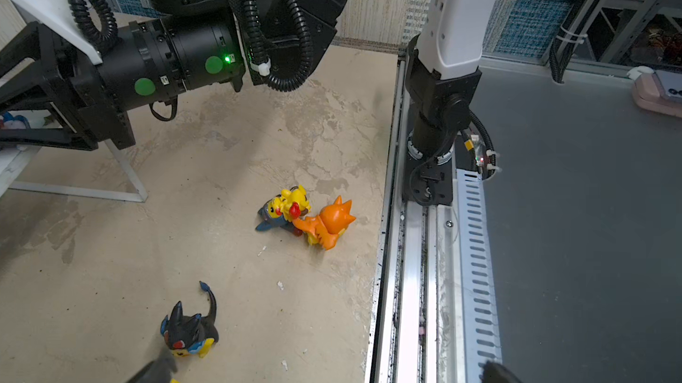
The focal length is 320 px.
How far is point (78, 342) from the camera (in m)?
0.33
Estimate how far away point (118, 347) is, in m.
0.33
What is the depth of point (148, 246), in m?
0.39
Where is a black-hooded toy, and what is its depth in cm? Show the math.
Pixel: (188, 334)
Opposite edges: (175, 304), (214, 344)
Size in the image = √((214 − 175)² + (344 − 304)²) = 56 px
True size ≈ 5.4 cm
Distance from the camera = focal length × true size / size in the image = 320 × 5.4 / 56 = 30.9 cm
